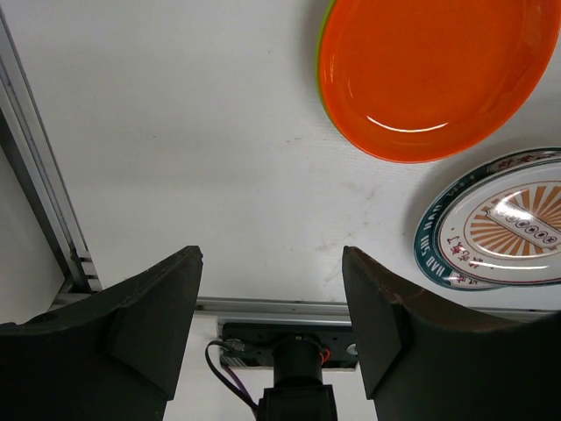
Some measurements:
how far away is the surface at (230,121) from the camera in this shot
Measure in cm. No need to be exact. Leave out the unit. 27
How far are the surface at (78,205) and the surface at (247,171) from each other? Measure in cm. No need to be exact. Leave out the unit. 17
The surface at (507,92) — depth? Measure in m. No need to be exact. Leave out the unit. 0.24
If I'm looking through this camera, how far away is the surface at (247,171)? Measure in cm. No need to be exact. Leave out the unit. 30
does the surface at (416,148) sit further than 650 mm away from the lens No
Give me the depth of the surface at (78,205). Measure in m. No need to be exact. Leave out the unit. 0.32
